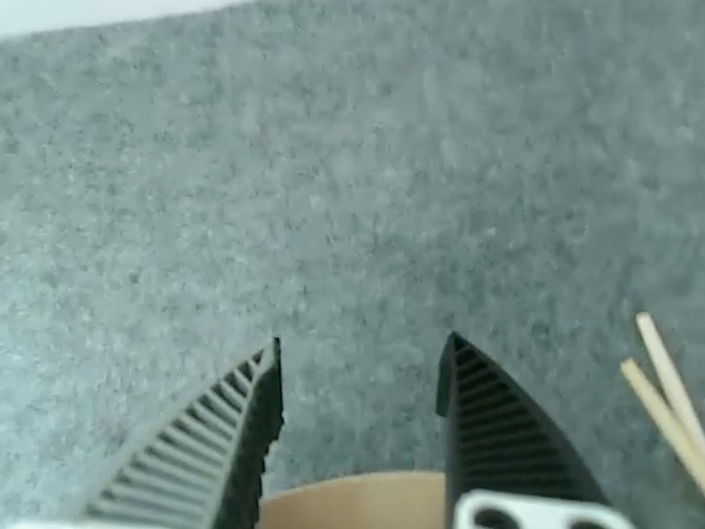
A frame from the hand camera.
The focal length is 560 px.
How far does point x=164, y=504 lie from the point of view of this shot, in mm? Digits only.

79

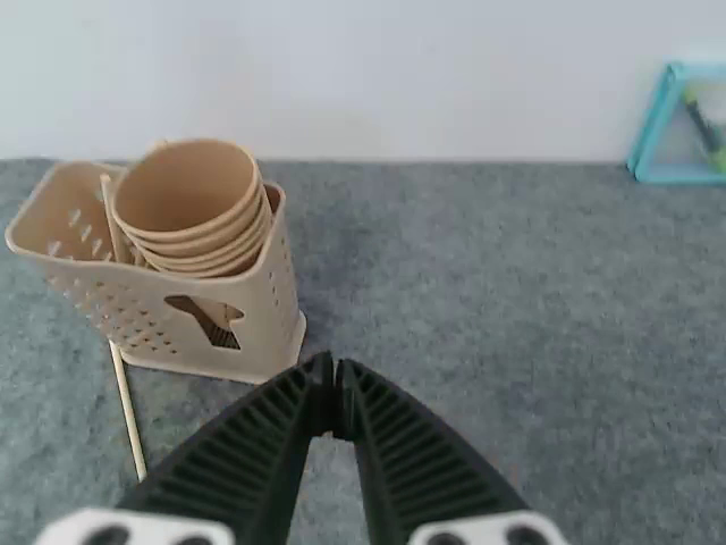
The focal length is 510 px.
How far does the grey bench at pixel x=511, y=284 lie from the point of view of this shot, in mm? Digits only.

446

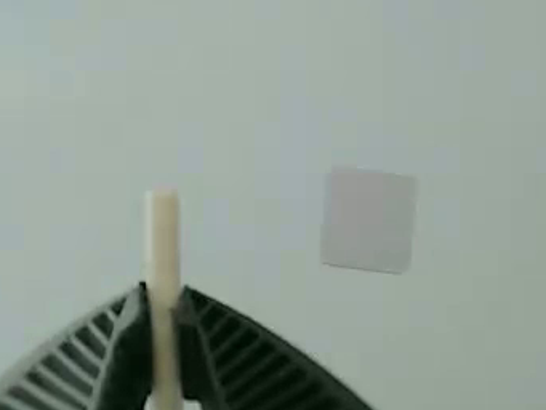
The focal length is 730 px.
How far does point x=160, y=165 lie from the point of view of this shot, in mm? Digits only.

375

